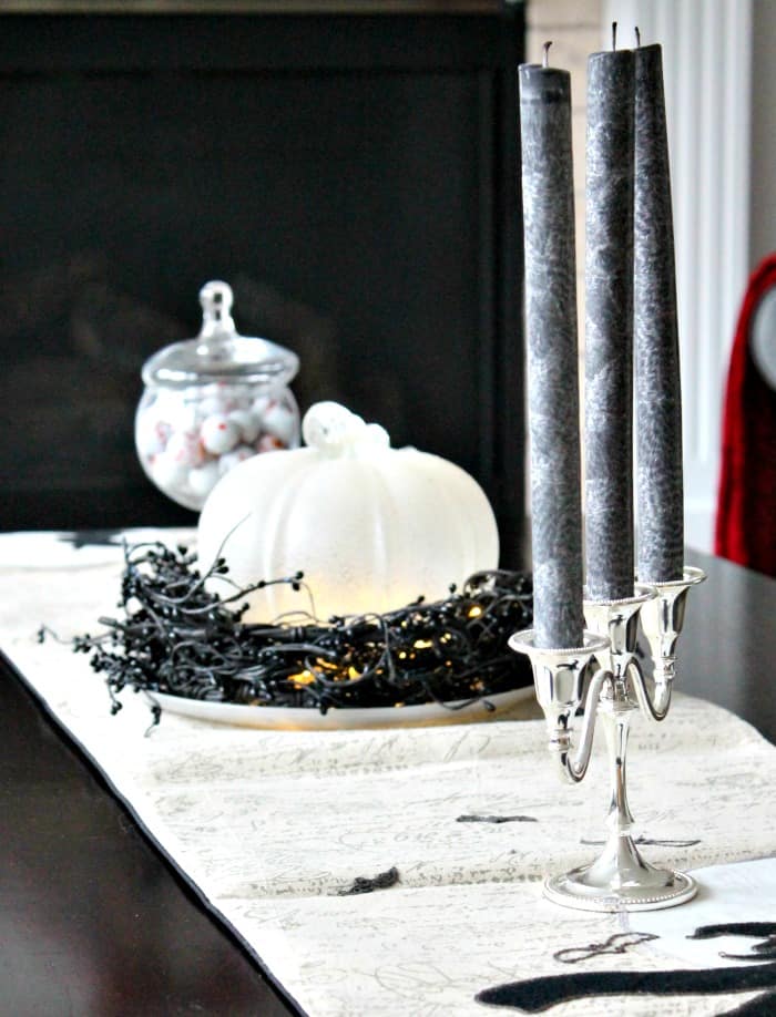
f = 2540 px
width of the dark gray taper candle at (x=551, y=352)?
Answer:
2 centimetres
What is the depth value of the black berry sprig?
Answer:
159 centimetres
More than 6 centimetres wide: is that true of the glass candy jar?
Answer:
yes
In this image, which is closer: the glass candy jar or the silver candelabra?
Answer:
the silver candelabra
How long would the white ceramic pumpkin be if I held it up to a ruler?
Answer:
20 centimetres
